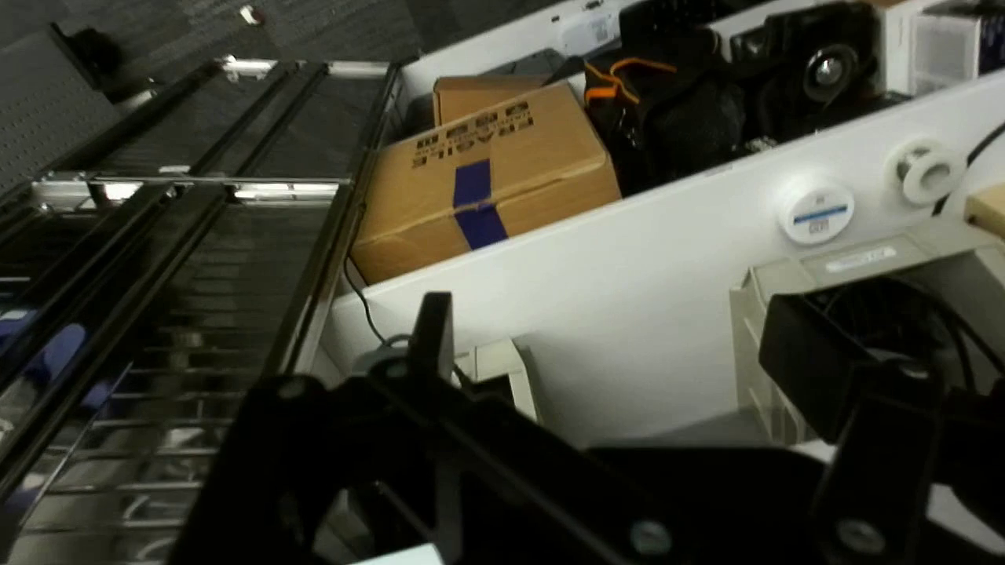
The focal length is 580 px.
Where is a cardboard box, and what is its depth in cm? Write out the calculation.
Pixel: (504, 171)
Edge pixels: (362, 220), (597, 138)
Size in pixels = √((597 - 362)² + (220 - 138)²) = 249 px
Physical size ≈ 31.1 cm
Depth = focal length × physical size / size in pixels = 580 × 31.1 / 249 = 72.4 cm
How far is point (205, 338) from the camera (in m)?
0.54
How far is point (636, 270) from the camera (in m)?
0.60
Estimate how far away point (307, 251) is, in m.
0.66
